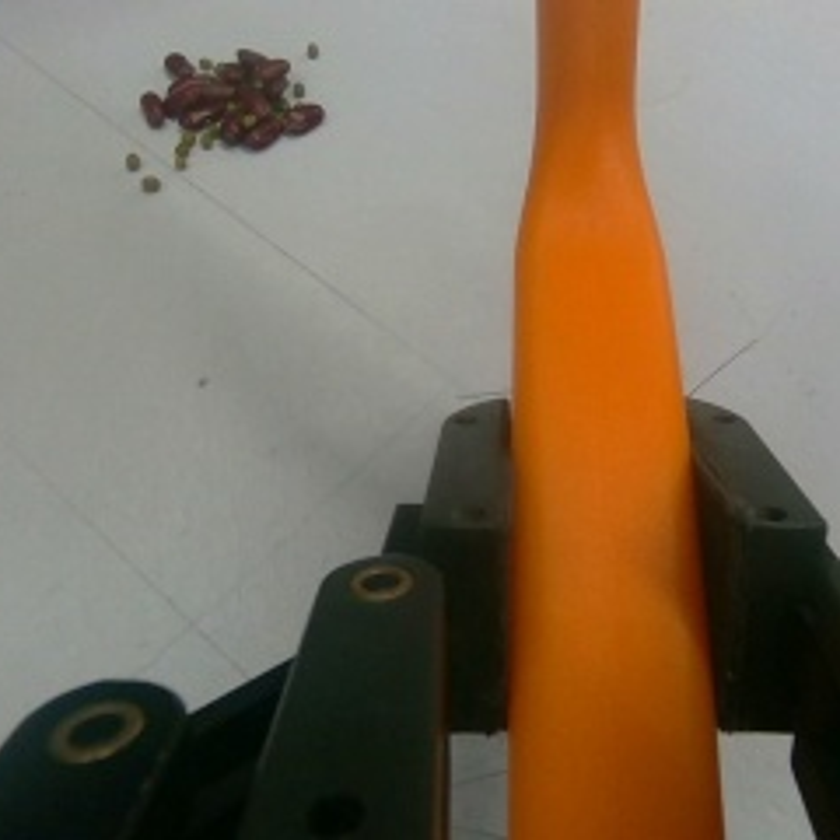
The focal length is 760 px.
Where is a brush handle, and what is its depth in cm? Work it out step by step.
Position in the image: (596, 351)
Edges: (512, 423), (684, 418)
Size in pixels = √((684 - 512)² + (423 - 418)²) = 172 px
Real size ≈ 2.1 cm
Depth = focal length × real size / size in pixels = 760 × 2.1 / 172 = 9.3 cm
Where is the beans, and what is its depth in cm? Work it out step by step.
Position in the image: (225, 96)
Edges: (147, 118), (286, 84)
Size in pixels = √((286 - 147)² + (118 - 84)²) = 143 px
Real size ≈ 4.8 cm
Depth = focal length × real size / size in pixels = 760 × 4.8 / 143 = 25.5 cm
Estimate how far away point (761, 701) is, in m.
0.079
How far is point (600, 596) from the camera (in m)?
0.083
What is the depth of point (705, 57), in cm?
31.4
